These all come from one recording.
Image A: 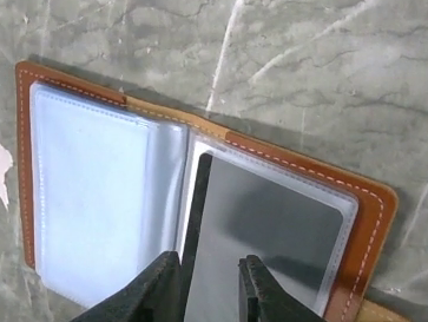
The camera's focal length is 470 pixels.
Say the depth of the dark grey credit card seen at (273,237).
15.3 cm
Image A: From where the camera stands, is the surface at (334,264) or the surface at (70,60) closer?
The surface at (334,264)
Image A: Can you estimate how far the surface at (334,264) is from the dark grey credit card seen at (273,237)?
2.2 cm
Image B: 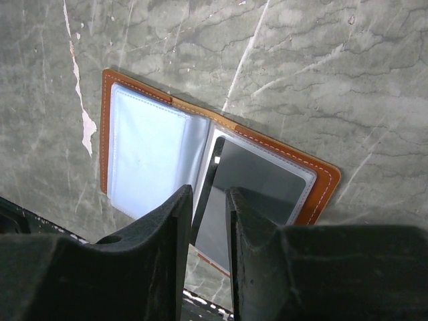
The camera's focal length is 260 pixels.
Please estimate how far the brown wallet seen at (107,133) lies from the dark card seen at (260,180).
11.6 cm
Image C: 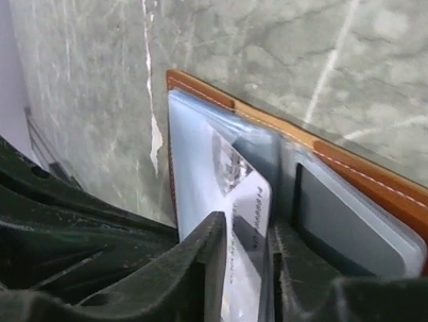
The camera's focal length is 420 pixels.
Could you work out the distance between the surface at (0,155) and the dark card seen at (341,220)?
16.2 cm
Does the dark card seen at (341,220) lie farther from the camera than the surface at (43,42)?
No
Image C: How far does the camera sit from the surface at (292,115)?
13.4 cm
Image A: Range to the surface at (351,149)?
14.3 cm
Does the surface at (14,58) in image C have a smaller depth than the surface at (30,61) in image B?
No
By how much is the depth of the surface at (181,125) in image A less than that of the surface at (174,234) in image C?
5.8 cm
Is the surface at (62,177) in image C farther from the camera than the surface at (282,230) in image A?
Yes
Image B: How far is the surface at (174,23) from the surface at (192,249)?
15.4 cm
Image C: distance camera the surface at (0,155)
20.4 cm
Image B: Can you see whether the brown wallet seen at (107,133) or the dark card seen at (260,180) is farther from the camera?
The brown wallet
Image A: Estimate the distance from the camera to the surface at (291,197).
14.7 cm
